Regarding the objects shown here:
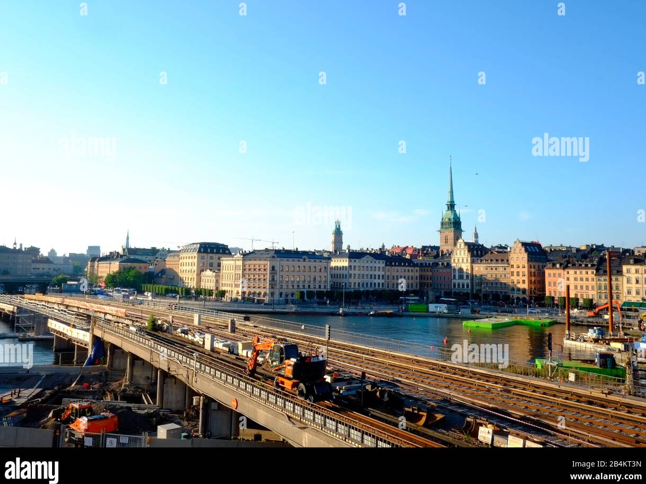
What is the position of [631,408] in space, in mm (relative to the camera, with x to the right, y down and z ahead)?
(10983, 5948, 17269)

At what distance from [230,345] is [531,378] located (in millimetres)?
16966

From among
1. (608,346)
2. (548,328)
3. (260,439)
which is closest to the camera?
(260,439)

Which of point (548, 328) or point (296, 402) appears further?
point (548, 328)

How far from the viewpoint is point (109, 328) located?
39.8 meters

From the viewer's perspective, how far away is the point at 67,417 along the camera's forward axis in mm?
23909

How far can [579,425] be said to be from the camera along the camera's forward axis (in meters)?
14.9

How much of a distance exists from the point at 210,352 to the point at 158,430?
10191mm

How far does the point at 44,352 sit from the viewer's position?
53.0m

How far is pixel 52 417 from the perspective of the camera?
81.1ft

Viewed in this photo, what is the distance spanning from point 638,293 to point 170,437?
83.3 m

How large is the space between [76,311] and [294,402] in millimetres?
58100

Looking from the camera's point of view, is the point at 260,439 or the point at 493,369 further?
the point at 493,369

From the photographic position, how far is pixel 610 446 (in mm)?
12731

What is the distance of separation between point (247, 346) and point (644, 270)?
249ft

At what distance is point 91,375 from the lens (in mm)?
37086

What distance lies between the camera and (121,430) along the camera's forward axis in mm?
22502

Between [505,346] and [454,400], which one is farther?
[505,346]

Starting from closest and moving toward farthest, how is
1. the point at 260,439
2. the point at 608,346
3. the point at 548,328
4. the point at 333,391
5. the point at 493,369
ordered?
1. the point at 333,391
2. the point at 260,439
3. the point at 493,369
4. the point at 608,346
5. the point at 548,328

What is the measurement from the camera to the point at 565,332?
65.2 metres

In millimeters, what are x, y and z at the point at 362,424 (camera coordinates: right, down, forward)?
(1008, 4694, 12483)

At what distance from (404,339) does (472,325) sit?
1939cm

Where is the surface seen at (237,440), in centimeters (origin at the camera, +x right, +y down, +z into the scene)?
(-319, 741, 1814)
